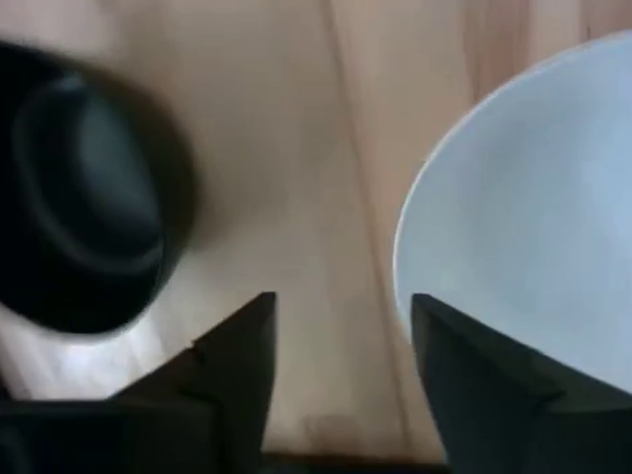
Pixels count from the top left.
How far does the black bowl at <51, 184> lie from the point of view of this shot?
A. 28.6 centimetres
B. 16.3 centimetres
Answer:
A.
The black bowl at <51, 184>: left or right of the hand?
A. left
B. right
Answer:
A.
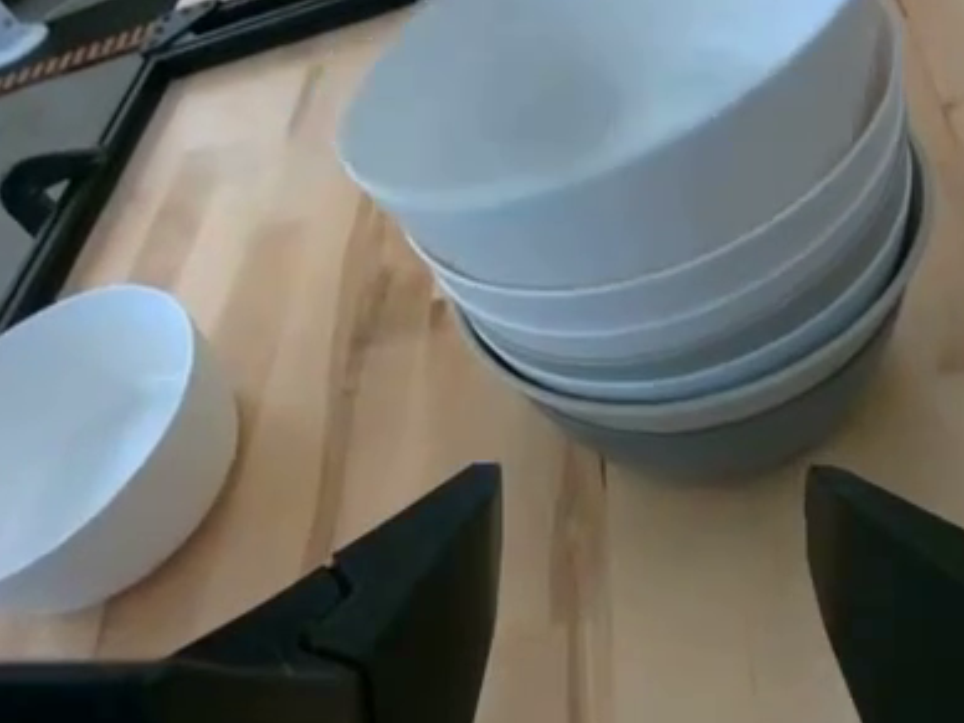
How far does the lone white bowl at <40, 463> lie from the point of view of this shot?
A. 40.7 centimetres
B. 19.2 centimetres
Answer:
A.
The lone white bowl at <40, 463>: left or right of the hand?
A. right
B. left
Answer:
B.
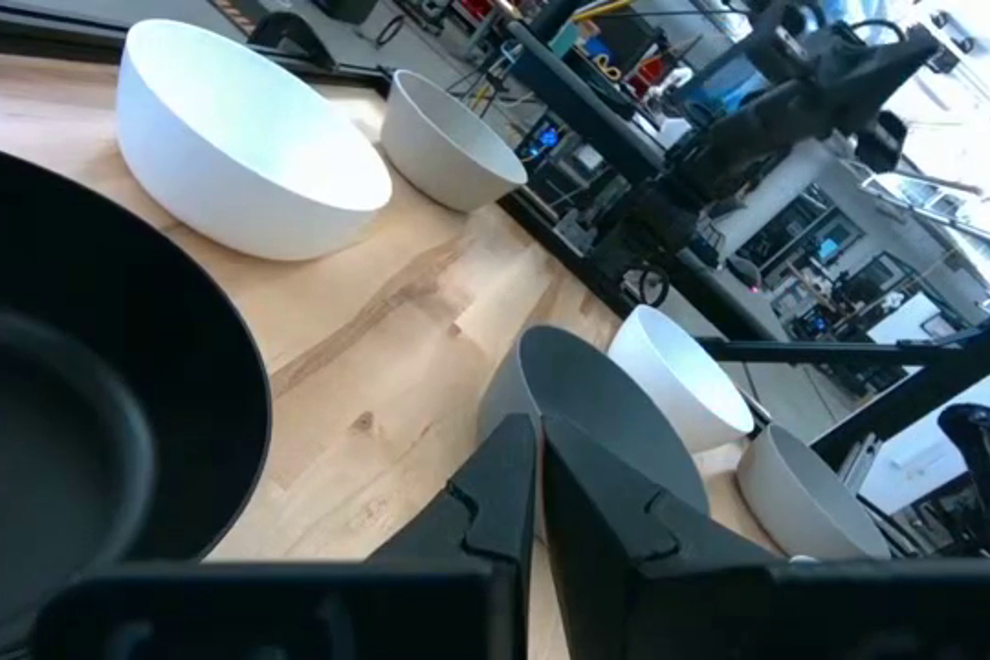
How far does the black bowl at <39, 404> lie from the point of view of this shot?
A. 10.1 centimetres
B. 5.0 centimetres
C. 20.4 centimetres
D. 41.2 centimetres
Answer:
C.
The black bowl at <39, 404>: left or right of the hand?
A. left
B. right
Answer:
A.
